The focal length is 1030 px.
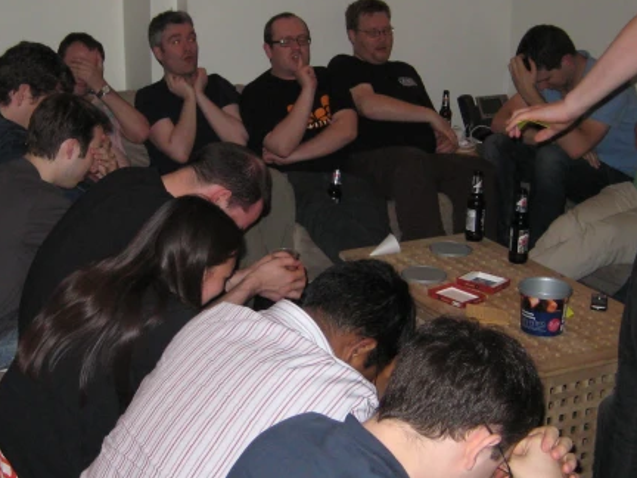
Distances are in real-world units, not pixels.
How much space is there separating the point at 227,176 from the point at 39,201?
54 centimetres

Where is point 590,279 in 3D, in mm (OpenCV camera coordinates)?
(1008, 149, 3910)

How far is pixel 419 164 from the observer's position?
4.32 m

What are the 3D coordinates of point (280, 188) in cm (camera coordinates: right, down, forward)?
(-15, -20, 408)

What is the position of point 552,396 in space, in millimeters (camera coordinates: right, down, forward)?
(566, 381, 2563)

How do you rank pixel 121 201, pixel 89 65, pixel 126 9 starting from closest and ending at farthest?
pixel 121 201, pixel 89 65, pixel 126 9

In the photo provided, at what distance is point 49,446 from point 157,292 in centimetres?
35

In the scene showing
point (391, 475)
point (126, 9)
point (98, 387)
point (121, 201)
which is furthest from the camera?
point (126, 9)

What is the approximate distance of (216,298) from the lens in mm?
2309

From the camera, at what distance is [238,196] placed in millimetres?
2660

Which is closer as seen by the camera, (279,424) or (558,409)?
(279,424)

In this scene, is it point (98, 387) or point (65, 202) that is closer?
point (98, 387)

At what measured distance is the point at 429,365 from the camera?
4.70 ft

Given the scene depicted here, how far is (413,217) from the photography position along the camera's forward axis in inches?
166

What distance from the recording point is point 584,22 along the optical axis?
5.04 meters

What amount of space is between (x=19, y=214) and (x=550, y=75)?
2.45 m

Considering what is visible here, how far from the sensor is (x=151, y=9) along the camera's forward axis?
4932 millimetres

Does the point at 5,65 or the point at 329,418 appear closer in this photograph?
the point at 329,418

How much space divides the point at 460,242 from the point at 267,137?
1145mm

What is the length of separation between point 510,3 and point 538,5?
226 millimetres

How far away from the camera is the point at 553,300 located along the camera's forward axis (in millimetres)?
2678

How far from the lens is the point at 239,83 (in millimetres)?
5052

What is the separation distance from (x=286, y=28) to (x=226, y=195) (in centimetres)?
184
